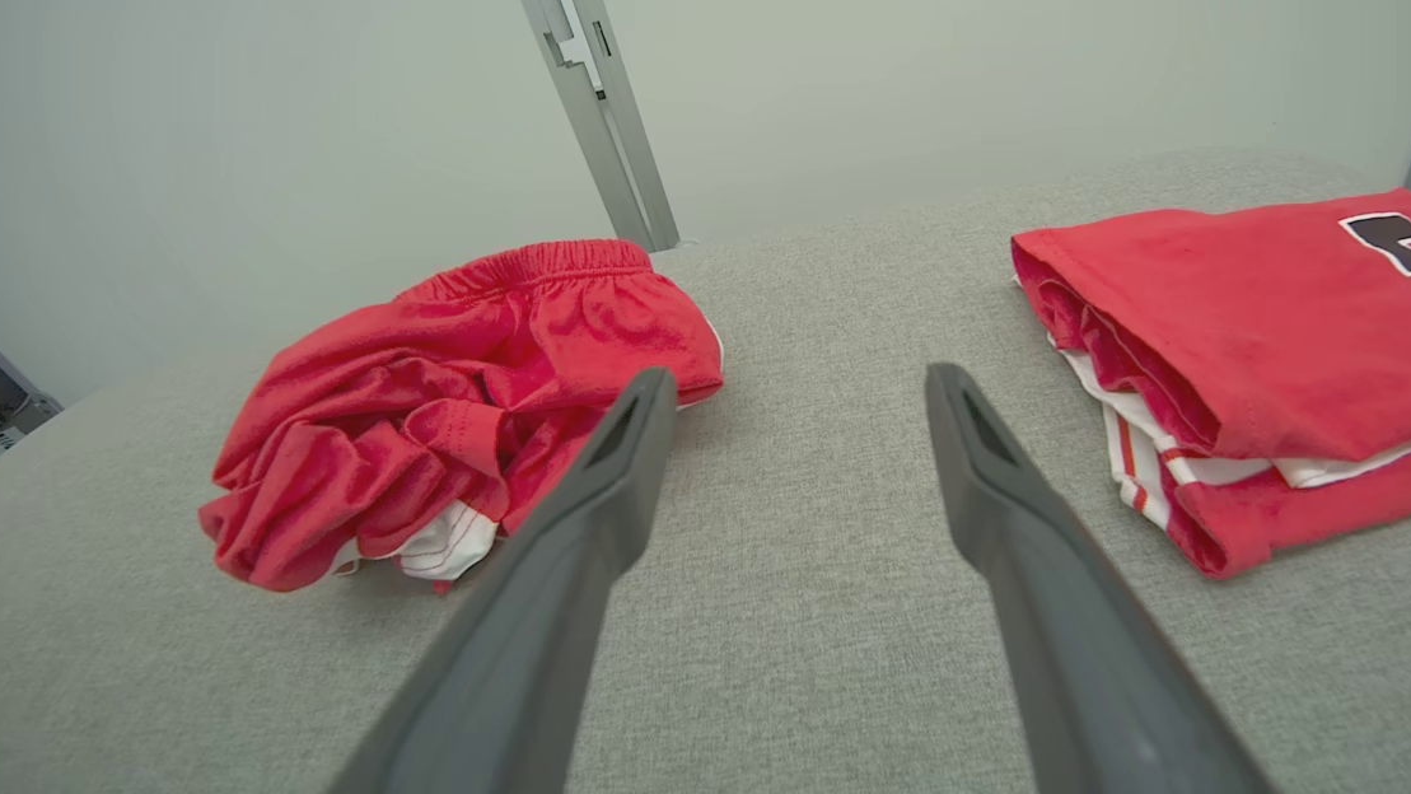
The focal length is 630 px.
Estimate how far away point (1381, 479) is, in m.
0.199
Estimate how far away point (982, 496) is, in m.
0.082
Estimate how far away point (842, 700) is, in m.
0.190
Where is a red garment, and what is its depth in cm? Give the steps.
Pixel: (429, 407)
Endpoints: (398, 295), (499, 523)
Size in the image = sqrt((499 - 398)^2 + (523 - 295)^2) = 249 px
Real size: about 10.2 cm
Depth = focal length * real size / size in the image = 630 * 10.2 / 249 = 25.8 cm
